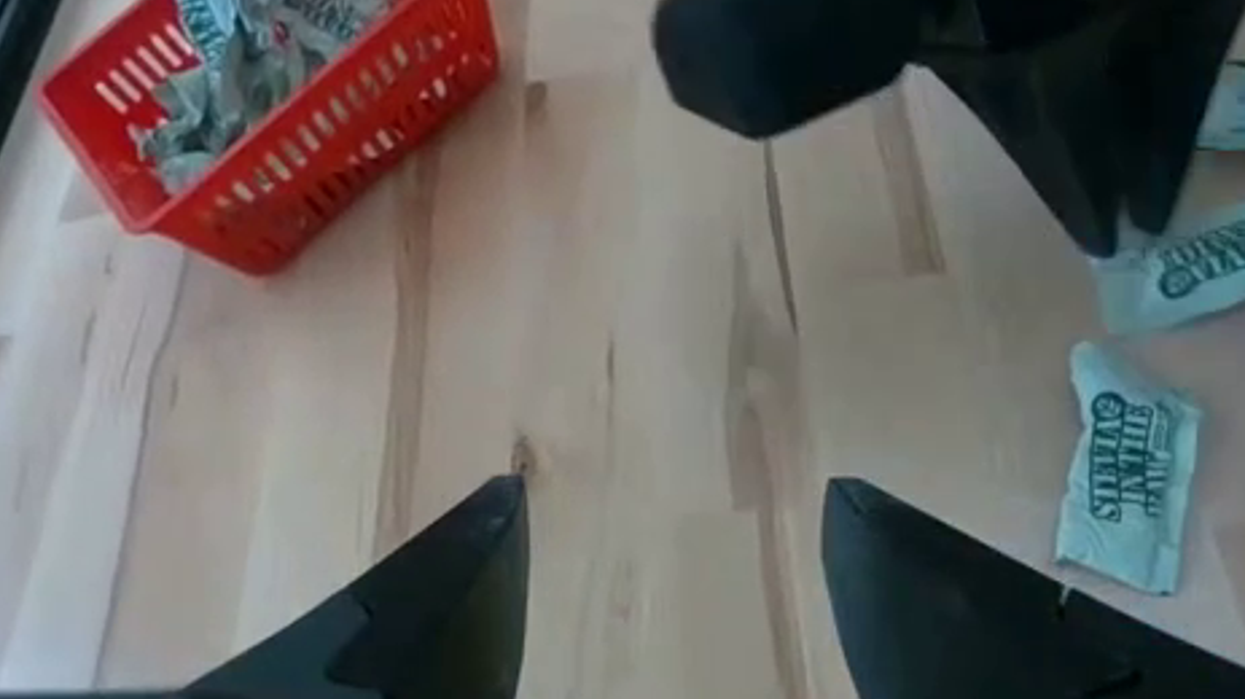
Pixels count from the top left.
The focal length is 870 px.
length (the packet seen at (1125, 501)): 5.0 centimetres
